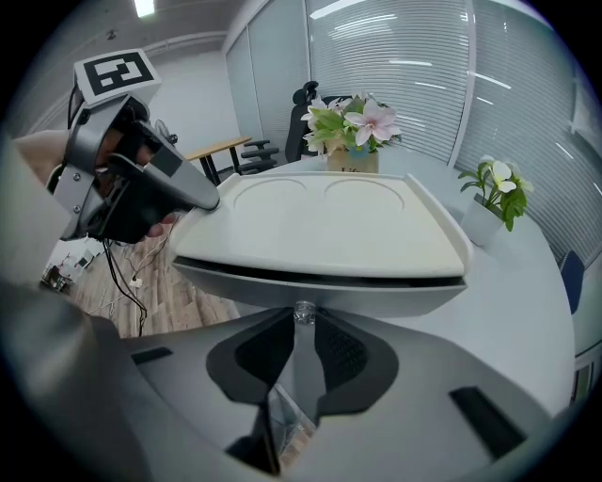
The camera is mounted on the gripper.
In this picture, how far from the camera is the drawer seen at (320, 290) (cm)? 9.9 cm.
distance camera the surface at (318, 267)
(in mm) 94 mm.
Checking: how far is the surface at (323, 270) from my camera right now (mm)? 95 mm.
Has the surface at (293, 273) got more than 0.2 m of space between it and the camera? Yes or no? No.
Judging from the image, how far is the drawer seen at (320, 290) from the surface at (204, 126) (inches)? 139.9 in.
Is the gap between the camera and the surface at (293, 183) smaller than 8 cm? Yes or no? No.
